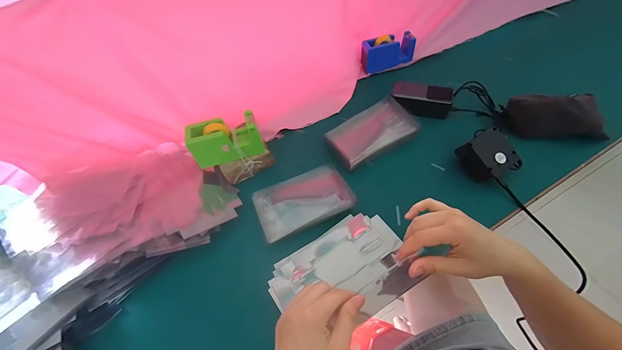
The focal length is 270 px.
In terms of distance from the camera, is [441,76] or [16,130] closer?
[16,130]

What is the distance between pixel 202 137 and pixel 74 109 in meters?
0.245

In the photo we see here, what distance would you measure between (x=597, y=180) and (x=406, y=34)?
1236 millimetres

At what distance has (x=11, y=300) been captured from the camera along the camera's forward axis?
37.4 cm

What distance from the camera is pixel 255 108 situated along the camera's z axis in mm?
587

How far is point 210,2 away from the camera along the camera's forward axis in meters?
0.468

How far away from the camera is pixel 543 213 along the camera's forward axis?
4.150 ft

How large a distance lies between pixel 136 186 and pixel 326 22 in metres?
0.500

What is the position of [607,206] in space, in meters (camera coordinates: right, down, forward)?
(1.334, 0.142, 1.206)

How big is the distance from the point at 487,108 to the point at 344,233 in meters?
0.443

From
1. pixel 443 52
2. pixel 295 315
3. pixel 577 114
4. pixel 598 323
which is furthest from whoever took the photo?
pixel 443 52

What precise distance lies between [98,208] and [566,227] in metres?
1.751

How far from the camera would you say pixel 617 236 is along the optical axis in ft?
3.927

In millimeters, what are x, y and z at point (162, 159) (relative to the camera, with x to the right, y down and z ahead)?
(-315, -33, 569)

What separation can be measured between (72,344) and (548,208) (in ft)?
5.563

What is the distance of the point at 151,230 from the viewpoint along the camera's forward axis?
17.50 inches

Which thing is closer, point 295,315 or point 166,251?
point 295,315

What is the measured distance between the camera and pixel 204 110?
545 mm

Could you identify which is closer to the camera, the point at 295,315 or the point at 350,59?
the point at 295,315

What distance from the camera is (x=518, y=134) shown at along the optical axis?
570mm

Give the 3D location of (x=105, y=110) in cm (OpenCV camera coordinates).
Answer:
(-38.8, -12.2, 50.7)

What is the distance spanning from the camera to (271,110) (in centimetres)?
60.0

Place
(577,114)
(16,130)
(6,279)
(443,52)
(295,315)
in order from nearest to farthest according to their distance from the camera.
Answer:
(295,315), (6,279), (16,130), (577,114), (443,52)
